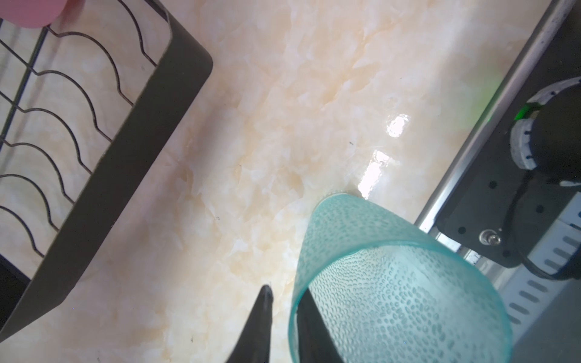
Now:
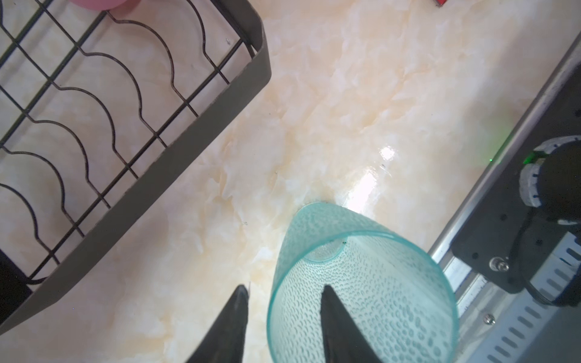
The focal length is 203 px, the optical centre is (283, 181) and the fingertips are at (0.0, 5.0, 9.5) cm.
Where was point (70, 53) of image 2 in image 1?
[25, 76]
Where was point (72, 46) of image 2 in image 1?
[25, 68]
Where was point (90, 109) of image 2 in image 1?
[56, 126]
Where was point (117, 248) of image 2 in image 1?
[108, 251]
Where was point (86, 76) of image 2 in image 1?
[44, 96]
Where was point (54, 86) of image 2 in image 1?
[19, 110]
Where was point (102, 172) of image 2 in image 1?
[76, 185]
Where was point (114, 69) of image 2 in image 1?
[66, 84]
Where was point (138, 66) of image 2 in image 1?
[94, 77]
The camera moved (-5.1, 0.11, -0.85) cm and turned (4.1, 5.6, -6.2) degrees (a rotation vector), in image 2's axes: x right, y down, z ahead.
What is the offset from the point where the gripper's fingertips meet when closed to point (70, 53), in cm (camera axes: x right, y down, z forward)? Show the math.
In image 1: (25, 76)
Lens distortion: small
With the camera's turn undone = (25, 76) rotated by (-4.1, -5.6, 6.2) degrees = (-7, 50)
Shift in x = -7 - 70 = -77 px
Pixels from centre = -7 - 283 = -290 px
Depth = (focal length · move right - pixels from centre · move ahead) / shift = (203 · (-5.1) - (-290) · (-0.85)) / (-77) = (-1035.3 - 246.5) / (-77) = -1281.8 / (-77) = 16.6 cm
Right of the camera ≈ -17.5 cm
Down from the camera ≈ -9.8 cm
Offset = (right, down, depth) - fingertips = (-17.5, -9.8, 16.6) - (0.0, 5.0, 9.5) = (-17.5, -14.8, 7.1) cm
Between the fingers? no
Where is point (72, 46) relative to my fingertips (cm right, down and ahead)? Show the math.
In image 1: (25, 68)
Lens distortion: small
With the camera's turn undone = (25, 68) rotated by (-4.1, -5.6, 6.2) degrees = (-5, 42)
Shift in x = -5 - 72 = -77 px
Pixels from centre = -5 - 283 = -288 px
Depth = (focal length · move right - pixels from centre · move ahead) / shift = (203 · (-5.1) - (-288) · (-0.85)) / (-77) = (-1035.3 - 244.8) / (-77) = -1280.1 / (-77) = 16.6 cm
Right of the camera ≈ -17.3 cm
Down from the camera ≈ -10.4 cm
Offset = (right, down, depth) - fingertips = (-17.3, -10.4, 16.6) - (0.0, 5.0, 9.5) = (-17.3, -15.4, 7.1) cm
Between the fingers? no
